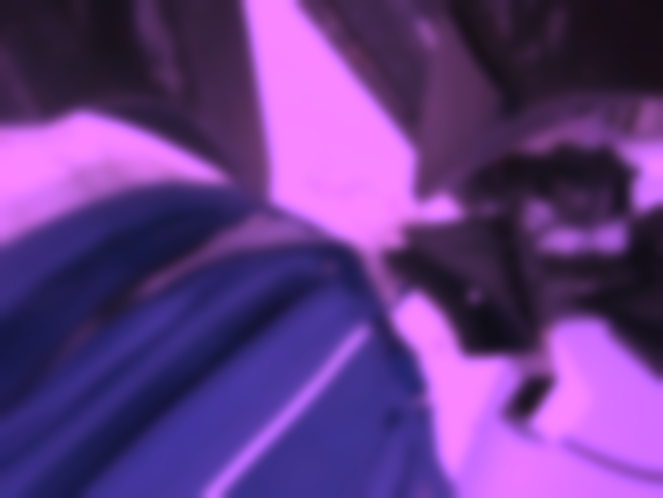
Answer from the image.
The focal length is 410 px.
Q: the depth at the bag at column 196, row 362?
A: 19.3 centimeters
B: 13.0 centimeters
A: A
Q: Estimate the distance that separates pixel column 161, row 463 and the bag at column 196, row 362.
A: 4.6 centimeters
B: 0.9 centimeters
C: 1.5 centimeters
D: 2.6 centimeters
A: A
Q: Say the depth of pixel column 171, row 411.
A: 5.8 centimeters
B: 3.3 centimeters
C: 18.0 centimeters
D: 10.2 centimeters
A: C
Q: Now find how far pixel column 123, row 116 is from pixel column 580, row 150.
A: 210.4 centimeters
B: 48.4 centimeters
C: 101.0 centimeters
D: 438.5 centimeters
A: B
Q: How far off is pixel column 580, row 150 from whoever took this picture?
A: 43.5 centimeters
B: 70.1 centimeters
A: A
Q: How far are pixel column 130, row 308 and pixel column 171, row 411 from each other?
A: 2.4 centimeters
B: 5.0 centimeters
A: B
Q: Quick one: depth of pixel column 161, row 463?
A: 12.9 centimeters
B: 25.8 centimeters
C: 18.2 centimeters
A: C
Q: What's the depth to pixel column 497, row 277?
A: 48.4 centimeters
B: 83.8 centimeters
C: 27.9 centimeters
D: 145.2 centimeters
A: C
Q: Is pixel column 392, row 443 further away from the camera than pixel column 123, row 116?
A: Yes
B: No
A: A
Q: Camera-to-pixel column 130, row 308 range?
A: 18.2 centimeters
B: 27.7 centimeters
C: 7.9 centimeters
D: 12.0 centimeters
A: A
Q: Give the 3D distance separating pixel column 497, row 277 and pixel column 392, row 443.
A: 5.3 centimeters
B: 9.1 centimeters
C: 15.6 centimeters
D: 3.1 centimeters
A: C
